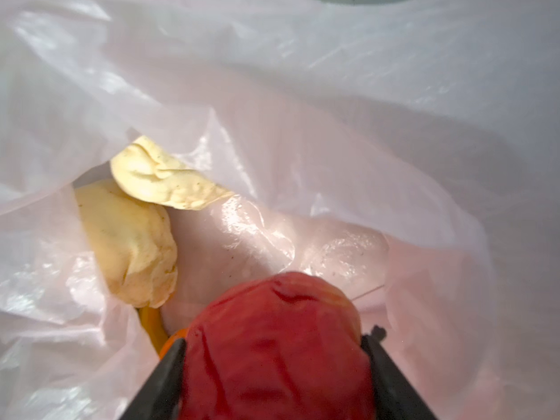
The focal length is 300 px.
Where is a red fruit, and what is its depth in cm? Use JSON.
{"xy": [277, 371], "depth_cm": 7.1}
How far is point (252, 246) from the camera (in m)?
0.206
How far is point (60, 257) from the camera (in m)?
0.133
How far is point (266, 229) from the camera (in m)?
0.204
